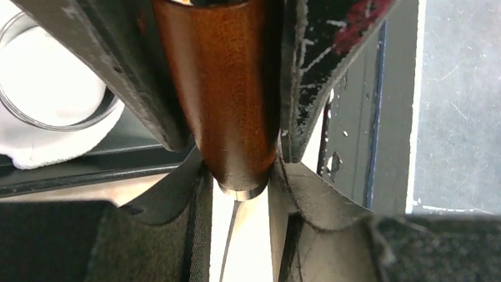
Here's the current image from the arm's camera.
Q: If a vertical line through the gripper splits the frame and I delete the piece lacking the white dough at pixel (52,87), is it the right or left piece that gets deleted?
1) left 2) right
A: 2
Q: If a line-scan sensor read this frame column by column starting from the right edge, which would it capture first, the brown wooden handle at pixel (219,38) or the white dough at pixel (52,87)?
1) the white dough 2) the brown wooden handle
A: 2
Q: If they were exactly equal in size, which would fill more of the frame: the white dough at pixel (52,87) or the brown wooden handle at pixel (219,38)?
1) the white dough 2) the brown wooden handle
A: 2
